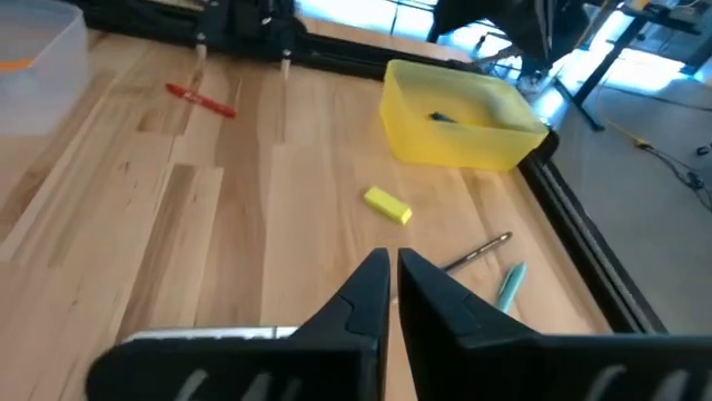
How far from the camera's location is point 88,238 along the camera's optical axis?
264 millimetres

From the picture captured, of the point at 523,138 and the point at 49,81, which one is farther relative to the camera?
the point at 523,138

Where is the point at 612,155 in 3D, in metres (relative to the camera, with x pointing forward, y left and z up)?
(2.482, -1.725, 0.315)

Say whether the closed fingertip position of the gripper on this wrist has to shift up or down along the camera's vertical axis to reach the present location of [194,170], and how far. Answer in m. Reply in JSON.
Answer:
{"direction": "up", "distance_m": 0.046}

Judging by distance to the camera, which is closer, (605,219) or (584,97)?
(605,219)

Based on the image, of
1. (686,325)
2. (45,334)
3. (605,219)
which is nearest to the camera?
(45,334)

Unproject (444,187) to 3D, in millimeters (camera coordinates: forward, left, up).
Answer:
(414, -93, 15)

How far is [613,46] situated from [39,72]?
3345 millimetres

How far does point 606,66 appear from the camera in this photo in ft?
9.005

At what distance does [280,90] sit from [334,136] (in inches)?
4.00

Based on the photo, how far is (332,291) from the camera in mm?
289

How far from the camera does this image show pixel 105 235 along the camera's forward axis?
0.882 feet

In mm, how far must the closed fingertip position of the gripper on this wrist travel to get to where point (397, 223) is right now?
250

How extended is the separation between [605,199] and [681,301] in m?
0.636

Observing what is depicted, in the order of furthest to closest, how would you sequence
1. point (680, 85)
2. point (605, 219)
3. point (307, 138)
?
point (680, 85)
point (605, 219)
point (307, 138)

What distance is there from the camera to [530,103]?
2713 millimetres

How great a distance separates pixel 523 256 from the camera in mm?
372

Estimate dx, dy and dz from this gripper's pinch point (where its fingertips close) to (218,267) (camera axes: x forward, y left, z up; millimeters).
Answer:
(167, 122, -33)

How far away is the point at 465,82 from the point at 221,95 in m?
0.317

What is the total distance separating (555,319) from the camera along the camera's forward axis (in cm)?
32.9

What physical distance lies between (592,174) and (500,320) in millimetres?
2600

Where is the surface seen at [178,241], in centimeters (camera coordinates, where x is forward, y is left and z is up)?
(28.2, 14.6, -3.2)

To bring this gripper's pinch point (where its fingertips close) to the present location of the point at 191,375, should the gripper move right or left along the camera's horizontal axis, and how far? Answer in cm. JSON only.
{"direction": "left", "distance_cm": 2.8}

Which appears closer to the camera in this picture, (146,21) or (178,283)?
(178,283)

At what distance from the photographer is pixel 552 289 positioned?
0.352m

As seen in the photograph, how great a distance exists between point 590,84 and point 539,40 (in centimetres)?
313.0

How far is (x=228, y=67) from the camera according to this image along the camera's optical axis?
1.519 ft
